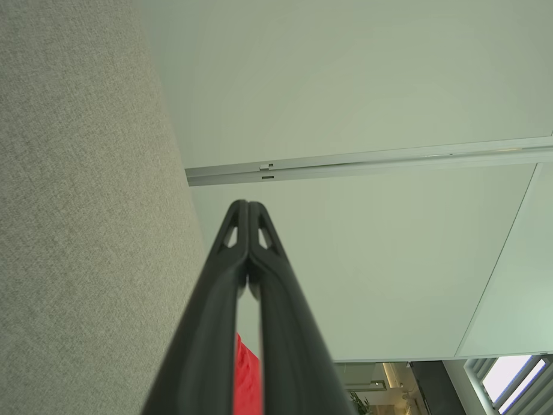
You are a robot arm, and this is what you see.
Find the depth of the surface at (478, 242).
101.3 cm
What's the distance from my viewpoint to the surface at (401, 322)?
124.7 cm
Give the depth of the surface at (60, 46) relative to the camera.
17.4 cm
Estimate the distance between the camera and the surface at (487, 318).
124.3 cm
